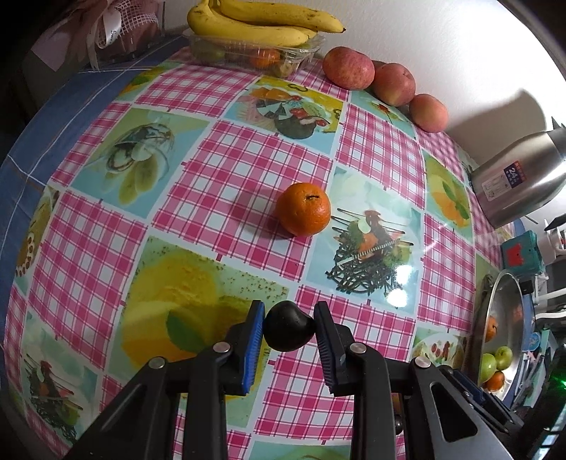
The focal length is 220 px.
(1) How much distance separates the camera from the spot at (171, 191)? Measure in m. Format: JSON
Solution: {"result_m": 0.154}
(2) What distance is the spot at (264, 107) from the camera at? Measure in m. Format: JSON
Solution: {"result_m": 0.198}
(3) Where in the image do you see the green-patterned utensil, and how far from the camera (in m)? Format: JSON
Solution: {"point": null, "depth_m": null}
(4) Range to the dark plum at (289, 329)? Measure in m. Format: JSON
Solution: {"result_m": 0.108}
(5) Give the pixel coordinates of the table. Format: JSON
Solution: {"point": [248, 166]}
